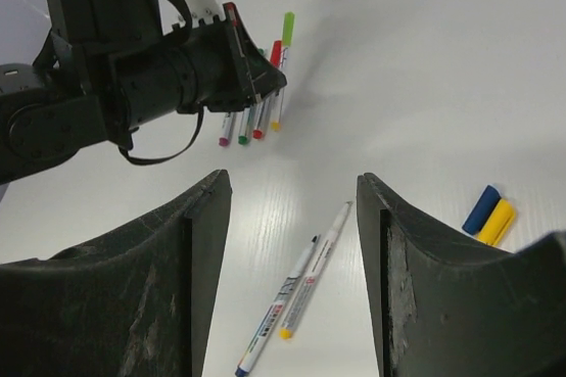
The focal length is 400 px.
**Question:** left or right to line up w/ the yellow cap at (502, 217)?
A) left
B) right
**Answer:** B

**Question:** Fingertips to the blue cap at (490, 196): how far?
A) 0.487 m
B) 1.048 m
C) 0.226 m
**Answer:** C

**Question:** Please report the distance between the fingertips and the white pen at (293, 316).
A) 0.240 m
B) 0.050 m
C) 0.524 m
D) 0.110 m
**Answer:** A

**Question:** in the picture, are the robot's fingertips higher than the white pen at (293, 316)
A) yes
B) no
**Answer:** A

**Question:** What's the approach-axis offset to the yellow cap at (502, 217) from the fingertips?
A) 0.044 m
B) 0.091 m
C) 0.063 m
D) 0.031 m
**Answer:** C

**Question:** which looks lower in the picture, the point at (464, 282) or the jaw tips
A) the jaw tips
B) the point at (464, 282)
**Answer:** B

